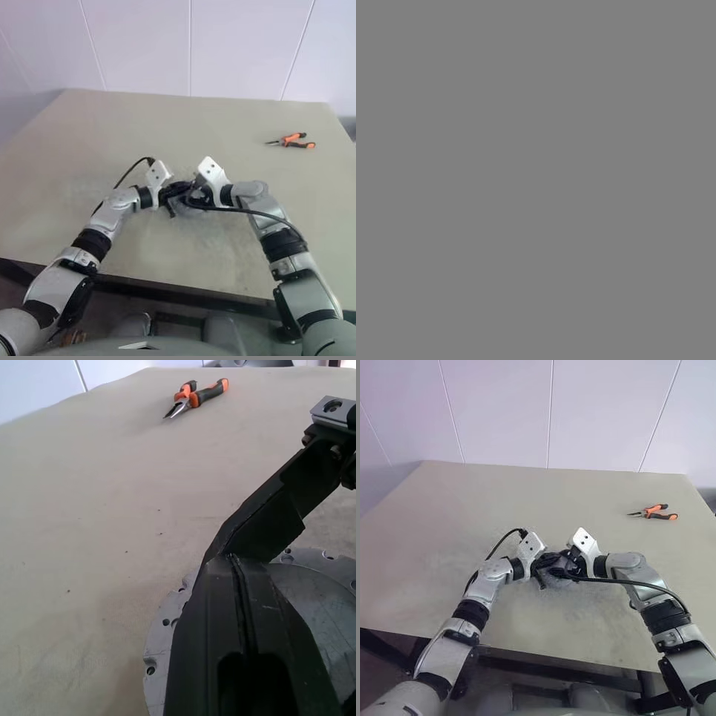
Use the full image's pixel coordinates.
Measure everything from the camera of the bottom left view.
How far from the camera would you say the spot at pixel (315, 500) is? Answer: Along the camera's viewing axis, the spot at pixel (315, 500) is 11.5 cm out.
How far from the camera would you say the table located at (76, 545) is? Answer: Along the camera's viewing axis, the table located at (76, 545) is 22.0 cm out.
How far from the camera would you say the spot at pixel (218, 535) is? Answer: Along the camera's viewing axis, the spot at pixel (218, 535) is 11.0 cm out.
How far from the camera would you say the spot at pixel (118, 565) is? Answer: Along the camera's viewing axis, the spot at pixel (118, 565) is 19.6 cm out.
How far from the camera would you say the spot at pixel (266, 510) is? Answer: Along the camera's viewing axis, the spot at pixel (266, 510) is 10.3 cm out.
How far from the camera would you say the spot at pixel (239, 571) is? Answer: Along the camera's viewing axis, the spot at pixel (239, 571) is 8.2 cm out.
